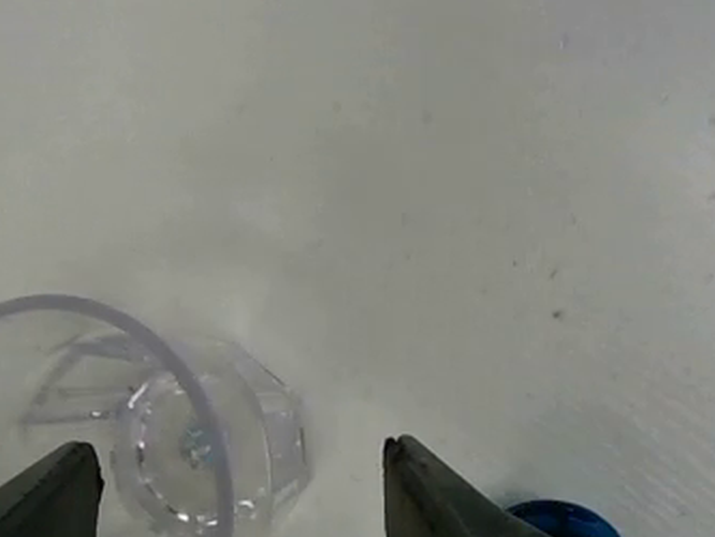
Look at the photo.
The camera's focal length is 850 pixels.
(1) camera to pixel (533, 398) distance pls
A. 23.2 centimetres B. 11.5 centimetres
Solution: A
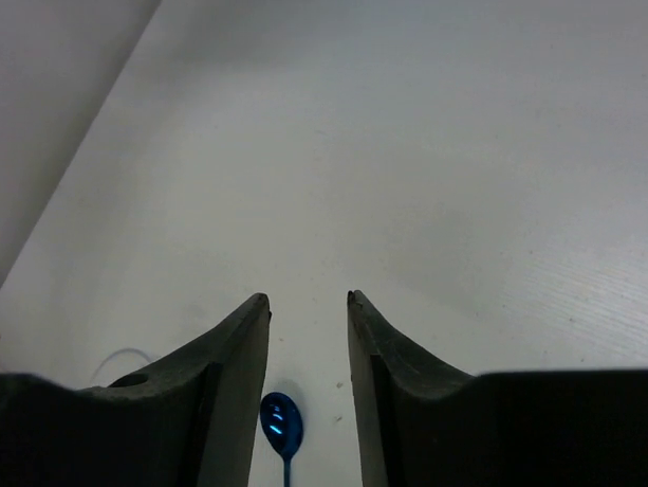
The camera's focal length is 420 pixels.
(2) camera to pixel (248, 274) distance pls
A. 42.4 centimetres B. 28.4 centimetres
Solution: A
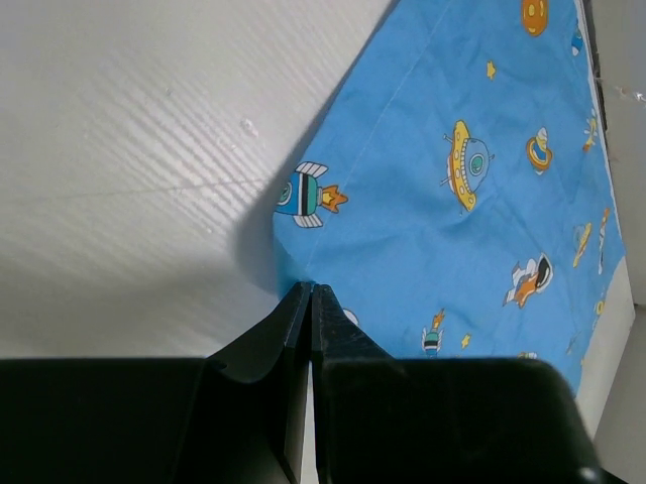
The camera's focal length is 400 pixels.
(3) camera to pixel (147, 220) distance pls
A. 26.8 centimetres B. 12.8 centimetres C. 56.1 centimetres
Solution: B
